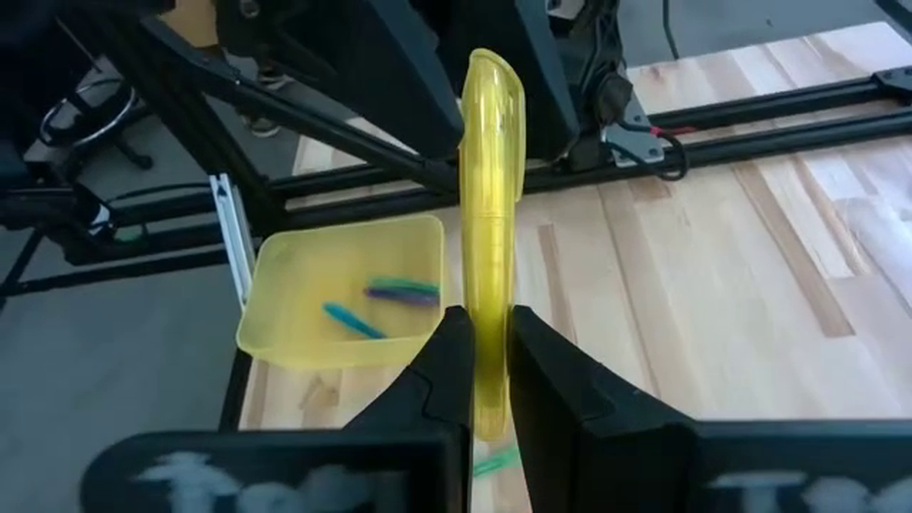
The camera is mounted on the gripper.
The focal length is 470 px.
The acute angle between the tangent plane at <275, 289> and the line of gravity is 5 deg.
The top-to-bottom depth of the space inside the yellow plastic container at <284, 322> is 63 millimetres.
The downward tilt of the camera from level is 55 deg.
